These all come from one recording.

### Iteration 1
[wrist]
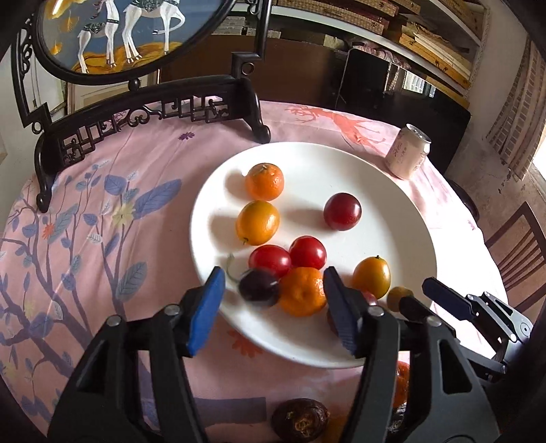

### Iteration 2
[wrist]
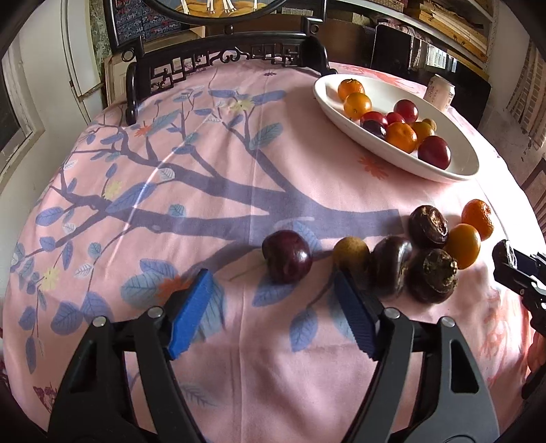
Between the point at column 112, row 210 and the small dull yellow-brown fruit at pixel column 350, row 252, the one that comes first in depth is the small dull yellow-brown fruit at pixel column 350, row 252.
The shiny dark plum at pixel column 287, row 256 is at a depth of 107 mm.
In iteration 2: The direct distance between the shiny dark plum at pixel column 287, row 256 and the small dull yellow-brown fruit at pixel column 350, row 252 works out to 38 mm.
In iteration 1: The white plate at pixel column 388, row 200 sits 242 mm from the camera.
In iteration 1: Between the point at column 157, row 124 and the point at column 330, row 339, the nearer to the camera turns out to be the point at column 330, row 339.
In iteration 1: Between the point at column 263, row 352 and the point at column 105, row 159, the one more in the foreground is the point at column 263, row 352.
